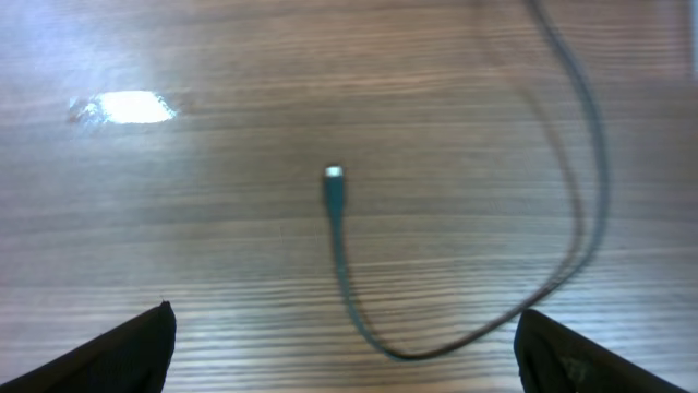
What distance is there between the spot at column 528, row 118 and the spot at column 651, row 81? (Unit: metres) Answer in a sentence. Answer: The distance is about 0.083 m.
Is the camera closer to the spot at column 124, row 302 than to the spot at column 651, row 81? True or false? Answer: False.
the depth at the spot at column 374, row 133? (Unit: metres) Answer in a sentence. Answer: It's 0.241 m away.
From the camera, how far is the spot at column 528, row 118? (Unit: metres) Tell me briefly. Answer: Somewhere near 0.237 m.
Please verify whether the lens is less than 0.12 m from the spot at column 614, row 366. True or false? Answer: True.
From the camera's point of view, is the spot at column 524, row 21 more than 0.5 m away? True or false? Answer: False.
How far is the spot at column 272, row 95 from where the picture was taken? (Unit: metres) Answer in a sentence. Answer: It's 0.237 m away.
